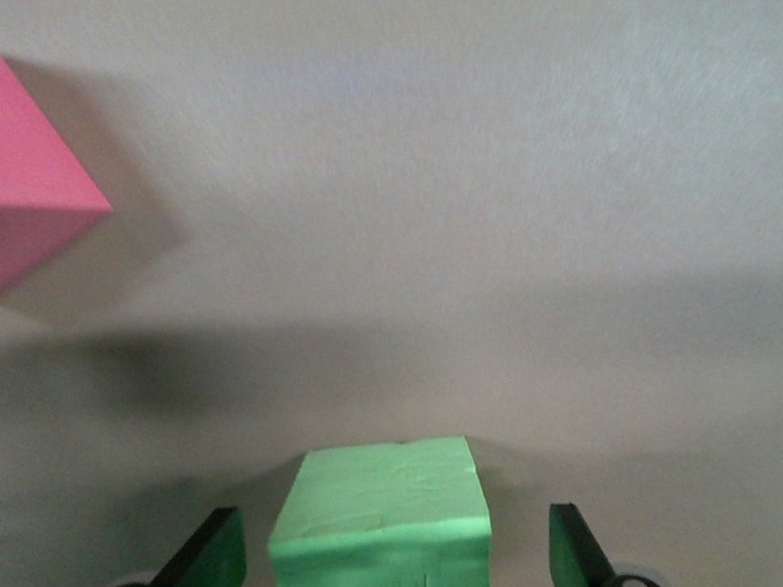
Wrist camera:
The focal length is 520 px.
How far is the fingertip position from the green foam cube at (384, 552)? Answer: ~34 millimeters.
